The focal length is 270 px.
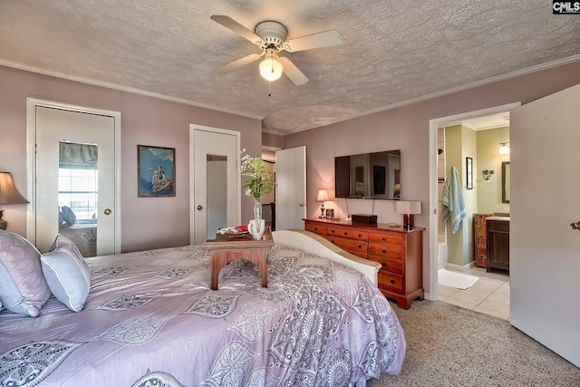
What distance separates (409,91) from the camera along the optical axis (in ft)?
10.3

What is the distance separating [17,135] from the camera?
2566mm

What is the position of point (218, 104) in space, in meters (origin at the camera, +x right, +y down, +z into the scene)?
(-0.98, -1.23, 3.67)

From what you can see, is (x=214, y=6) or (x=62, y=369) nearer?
(x=62, y=369)

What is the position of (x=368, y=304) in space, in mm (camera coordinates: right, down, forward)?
(496, 699, 1680)

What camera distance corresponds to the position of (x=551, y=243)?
224cm

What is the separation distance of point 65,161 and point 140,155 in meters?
0.71

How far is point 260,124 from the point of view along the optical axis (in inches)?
171

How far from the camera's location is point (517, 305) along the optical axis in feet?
8.45

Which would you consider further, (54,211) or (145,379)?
(54,211)

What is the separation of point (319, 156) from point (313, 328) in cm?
361

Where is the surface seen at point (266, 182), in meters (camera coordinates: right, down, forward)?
(-0.16, -0.08, 1.84)

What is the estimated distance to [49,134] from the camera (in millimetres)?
2725

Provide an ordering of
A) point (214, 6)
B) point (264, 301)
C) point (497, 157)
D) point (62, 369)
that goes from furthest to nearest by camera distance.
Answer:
point (497, 157) → point (214, 6) → point (264, 301) → point (62, 369)

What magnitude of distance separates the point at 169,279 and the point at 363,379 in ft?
4.42

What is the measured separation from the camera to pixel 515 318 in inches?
102

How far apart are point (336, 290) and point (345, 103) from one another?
2738mm

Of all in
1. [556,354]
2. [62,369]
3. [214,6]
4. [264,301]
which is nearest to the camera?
[62,369]

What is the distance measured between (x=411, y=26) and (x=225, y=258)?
2.05 m

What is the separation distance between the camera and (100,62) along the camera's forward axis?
249 centimetres

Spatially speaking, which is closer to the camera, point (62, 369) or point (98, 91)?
point (62, 369)

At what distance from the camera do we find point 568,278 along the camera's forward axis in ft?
6.94

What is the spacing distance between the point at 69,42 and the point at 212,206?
227cm
